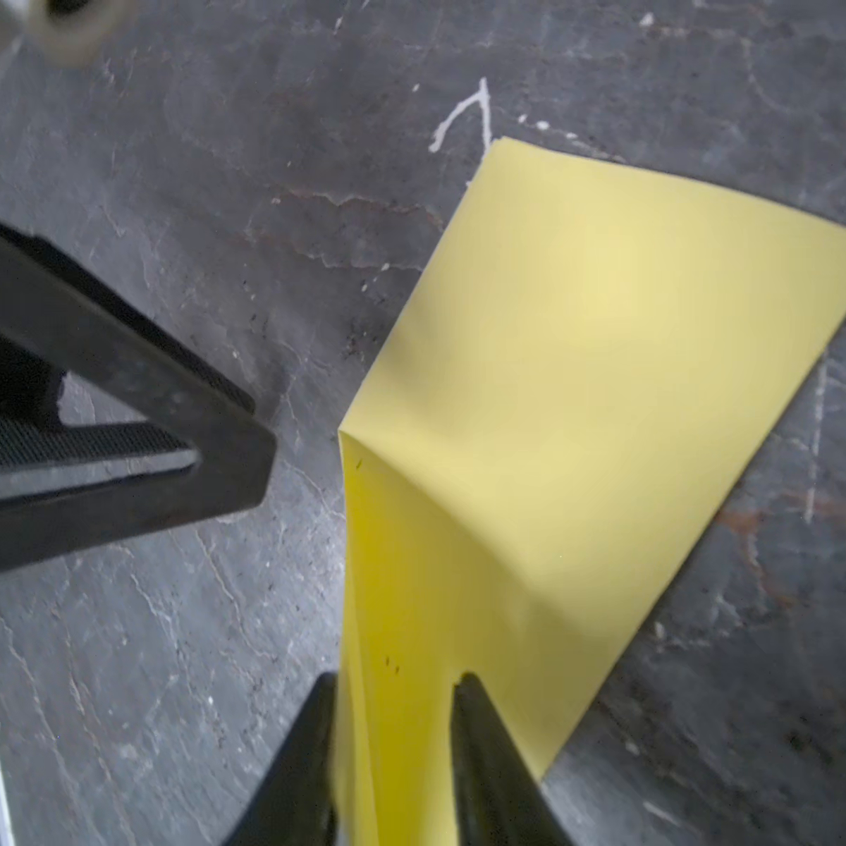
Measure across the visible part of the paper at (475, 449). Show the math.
Real span ≈ 9.8 cm
Endpoints: (366, 378), (671, 579)
Span in the image = √((671 − 366)² + (579 − 378)²) = 365 px
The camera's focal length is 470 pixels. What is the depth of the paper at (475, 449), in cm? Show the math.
Depth = focal length × real span / span in the image = 470 × 9.8 / 365 = 12.6 cm
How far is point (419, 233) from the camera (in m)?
0.153
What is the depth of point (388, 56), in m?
0.170
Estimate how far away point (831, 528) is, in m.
0.097
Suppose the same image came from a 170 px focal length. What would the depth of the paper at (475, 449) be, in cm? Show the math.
Depth = focal length × real span / span in the image = 170 × 9.8 / 365 = 4.6 cm
